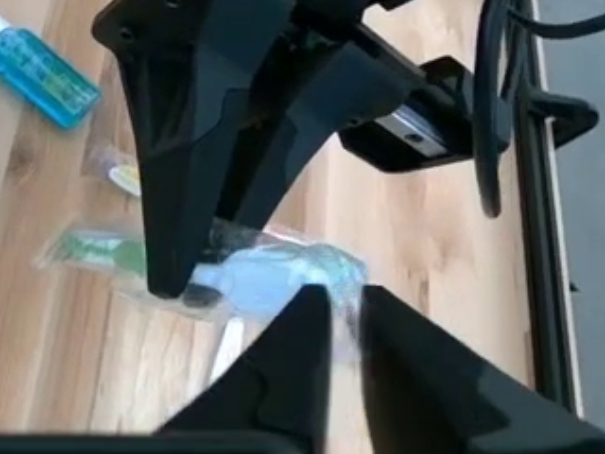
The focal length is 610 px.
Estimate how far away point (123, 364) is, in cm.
36.8
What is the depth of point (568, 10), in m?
2.101
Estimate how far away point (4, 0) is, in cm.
41.5
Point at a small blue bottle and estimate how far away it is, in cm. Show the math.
Pixel: (23, 59)
Opposite edges: (12, 84), (45, 45)
Span in pixels = √((45 - 12)² + (84 - 45)²) = 51 px
Real span ≈ 3.3 cm
Depth = focal length × real span / span in pixels = 610 × 3.3 / 51 = 39.5 cm
